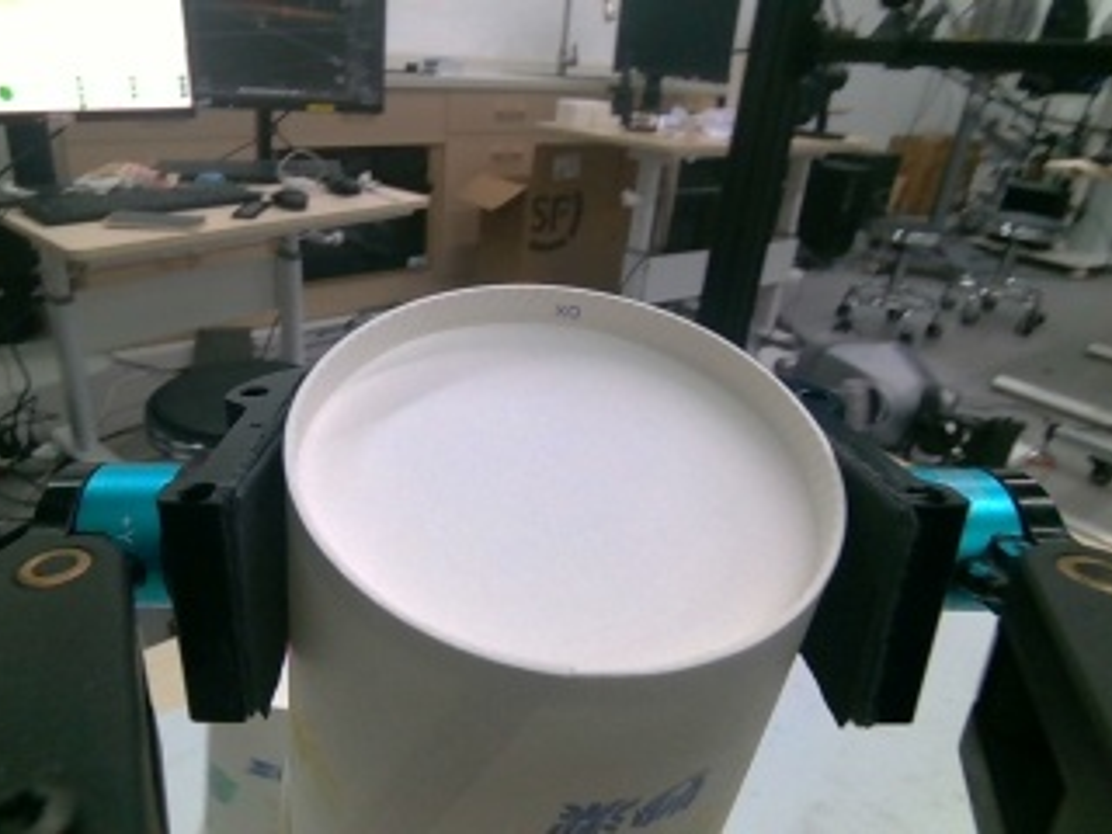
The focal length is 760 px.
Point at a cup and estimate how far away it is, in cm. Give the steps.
Position in the image: (557, 522)
Edge pixels: (290, 559), (835, 559)
Span in the image = 835 - 290 = 545 px
Real span ≈ 5.4 cm
Distance from the camera = focal length × real span / span in the image = 760 × 5.4 / 545 = 7.5 cm
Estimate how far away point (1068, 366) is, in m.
2.771
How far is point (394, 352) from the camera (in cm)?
9.8
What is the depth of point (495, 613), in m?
0.069
